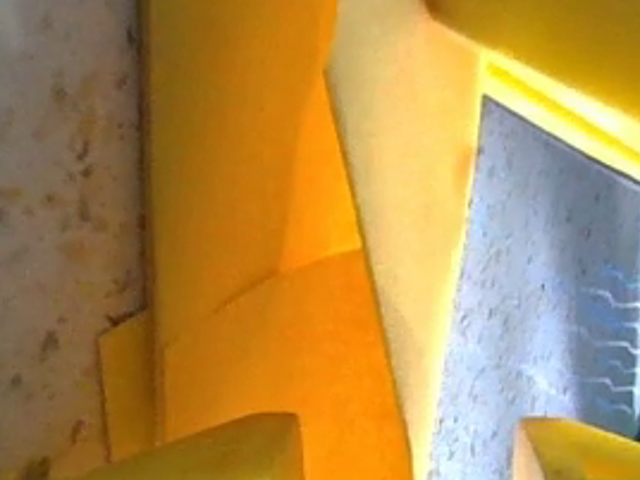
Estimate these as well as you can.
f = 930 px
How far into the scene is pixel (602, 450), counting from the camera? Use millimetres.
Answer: 83
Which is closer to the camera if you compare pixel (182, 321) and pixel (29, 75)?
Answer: pixel (29, 75)
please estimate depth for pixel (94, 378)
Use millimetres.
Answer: 92
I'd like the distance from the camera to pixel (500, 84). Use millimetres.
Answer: 131
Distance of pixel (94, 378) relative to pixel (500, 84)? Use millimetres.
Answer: 70
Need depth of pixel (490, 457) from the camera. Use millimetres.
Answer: 221
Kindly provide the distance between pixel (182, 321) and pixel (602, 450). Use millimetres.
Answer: 44
